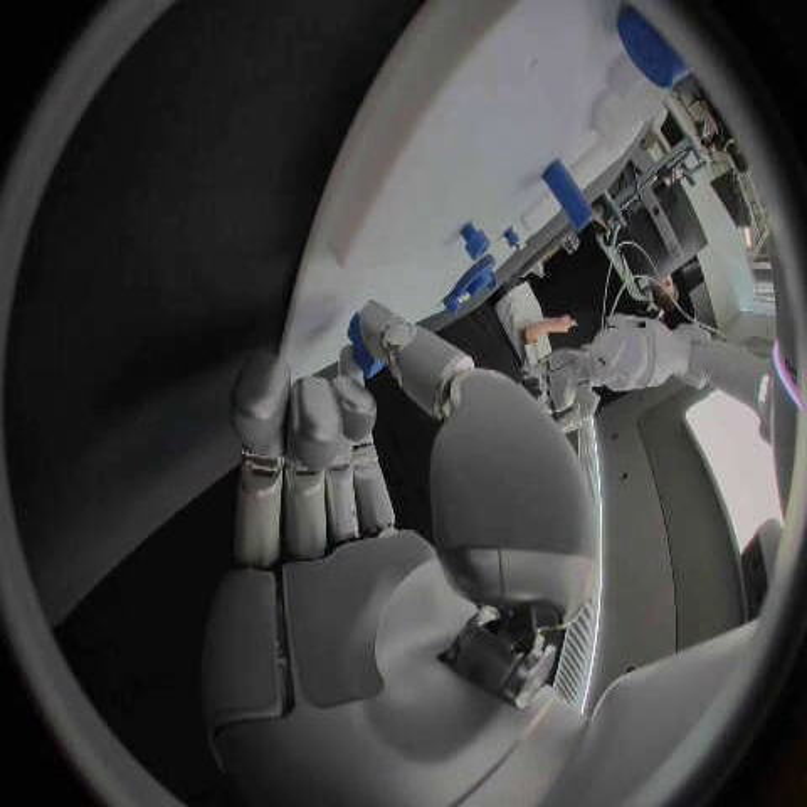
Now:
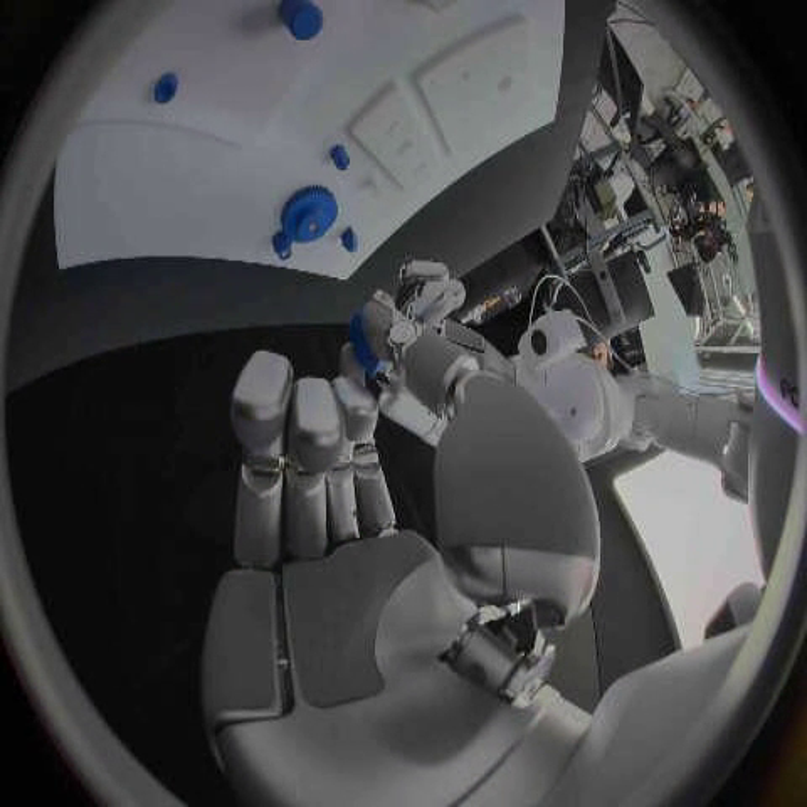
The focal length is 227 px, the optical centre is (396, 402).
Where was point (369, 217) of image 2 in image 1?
[502, 256]
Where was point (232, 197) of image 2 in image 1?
[438, 284]
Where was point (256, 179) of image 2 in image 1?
[458, 267]
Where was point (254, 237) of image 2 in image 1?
[434, 302]
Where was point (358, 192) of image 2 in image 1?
[505, 246]
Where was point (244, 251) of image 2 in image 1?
[423, 313]
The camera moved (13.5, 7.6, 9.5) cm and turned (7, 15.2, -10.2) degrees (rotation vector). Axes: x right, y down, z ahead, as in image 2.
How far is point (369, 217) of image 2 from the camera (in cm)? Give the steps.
Match in image 1: (502, 256)
Lens distortion: too large to triangulate
Estimated depth ≈ 25.4 cm
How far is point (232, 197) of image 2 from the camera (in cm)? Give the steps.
Match in image 1: (438, 284)
Lens distortion: too large to triangulate
Estimated depth ≈ 13.1 cm
